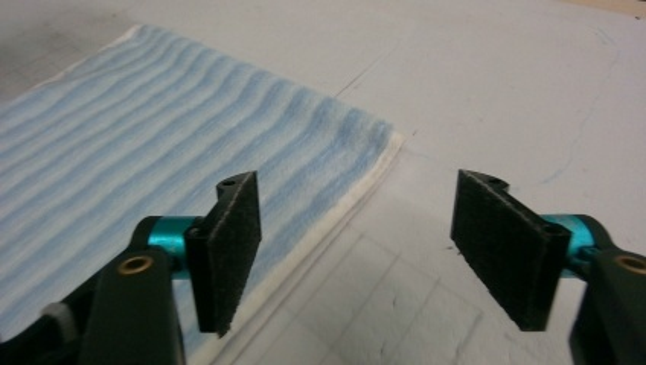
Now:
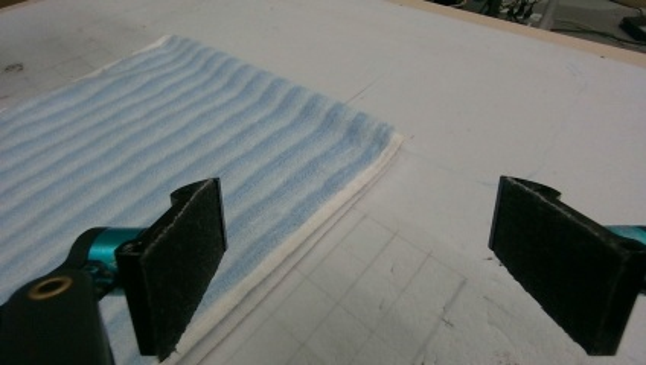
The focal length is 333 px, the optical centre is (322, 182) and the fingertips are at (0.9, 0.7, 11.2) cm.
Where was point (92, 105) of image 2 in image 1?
[54, 115]
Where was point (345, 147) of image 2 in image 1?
[336, 152]
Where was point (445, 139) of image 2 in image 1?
[453, 133]
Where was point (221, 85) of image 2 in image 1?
[196, 83]
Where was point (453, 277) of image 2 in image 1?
[466, 310]
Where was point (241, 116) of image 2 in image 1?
[218, 119]
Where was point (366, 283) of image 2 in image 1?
[364, 322]
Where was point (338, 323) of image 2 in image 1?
out of view
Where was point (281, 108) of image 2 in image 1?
[263, 107]
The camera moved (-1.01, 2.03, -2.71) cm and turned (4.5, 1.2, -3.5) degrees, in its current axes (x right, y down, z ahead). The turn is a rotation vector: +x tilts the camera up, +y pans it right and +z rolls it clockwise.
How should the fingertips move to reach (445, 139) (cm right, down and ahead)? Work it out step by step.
In image 1: (453, 133)
Lens distortion: small
Corrected for the turn = (453, 133) rotated by (-4.5, -1.2, 3.5) degrees = (446, 167)
Disparity in y = 167 - 139 = 28 px
Pixels from centre = 167 - 182 = -15 px
Depth = (focal length * move down - pixels from centre * move ahead) / disparity = (333 * 2.03 - (-15) * (-2.71)) / 28 = (675.99 - 40.65) / 28 = 635.34 / 28 = 22.7 cm
Right of the camera = (x - centre x) * depth / focal length = (445 - 322) * 22.7 / 333 = 8.4 cm
Down from the camera = (y - centre y) * depth / focal length = (139 - 182) * 22.7 / 333 = -2.9 cm
From the fingertips = (right, down, depth) - fingertips = (8.4, -2.9, 22.7) - (0.9, 0.7, 11.2) = (7.5, -3.6, 11.5) cm
Between the fingers? no
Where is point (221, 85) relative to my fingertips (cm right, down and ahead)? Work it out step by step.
In image 1: (196, 83)
Lens distortion: small
Corrected for the turn = (196, 83) rotated by (-4.5, -1.2, 3.5) degrees = (196, 103)
Disparity in x = 196 - 221 = -25 px
Pixels from centre = 196 - 322 = -126 px
Depth = (focal length * move right - pixels from centre * move ahead) / disparity = (333 * (-1.01) - (-126) * (-2.71)) / (-25) = (-336.33 - 341.46) / (-25) = -677.79 / (-25) = 27.1 cm
Right of the camera = (x - centre x) * depth / focal length = (221 - 322) * 27.1 / 333 = -8.2 cm
Down from the camera = (y - centre y) * depth / focal length = (85 - 182) * 27.1 / 333 = -7.9 cm
From the fingertips = (right, down, depth) - fingertips = (-8.2, -7.9, 27.1) - (0.9, 0.7, 11.2) = (-9.1, -8.6, 15.9) cm
Between the fingers? no
